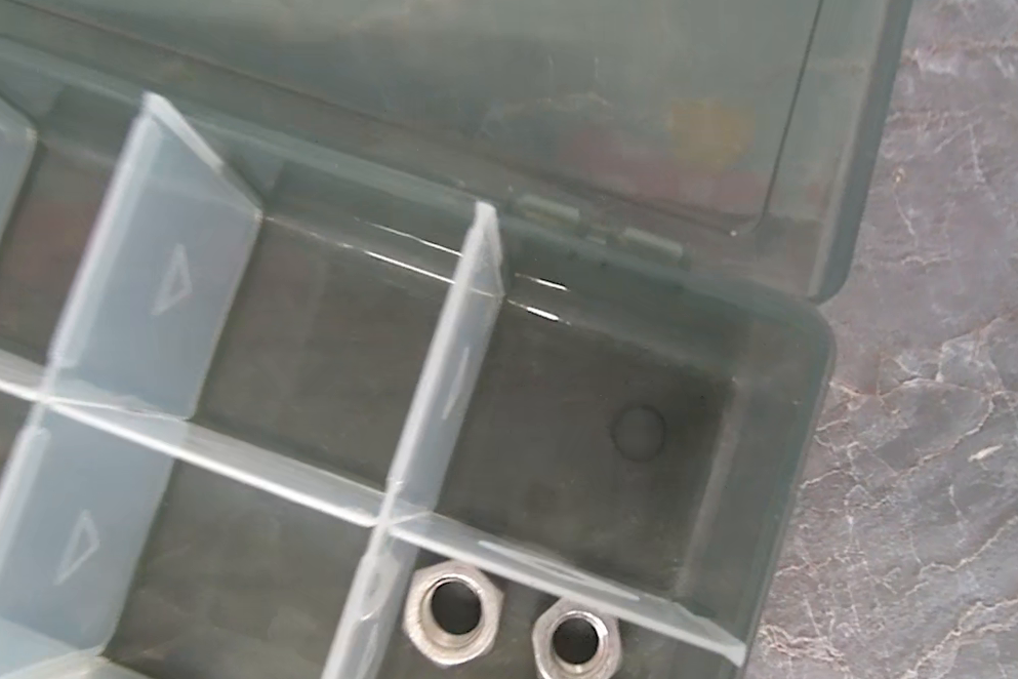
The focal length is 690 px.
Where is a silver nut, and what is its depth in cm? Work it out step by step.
Pixel: (574, 636)
Edge pixels: (533, 628), (617, 668)
Apparent span = sqrt((617 - 533)^2 + (668 - 628)^2) = 93 px
Actual span ≈ 2.3 cm
Depth = focal length * actual span / apparent span = 690 * 2.3 / 93 = 17.1 cm
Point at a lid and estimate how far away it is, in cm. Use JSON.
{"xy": [588, 25], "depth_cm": 19.8}
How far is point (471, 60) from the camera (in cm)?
19.9
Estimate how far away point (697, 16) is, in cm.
19.7
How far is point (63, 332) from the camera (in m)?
0.139
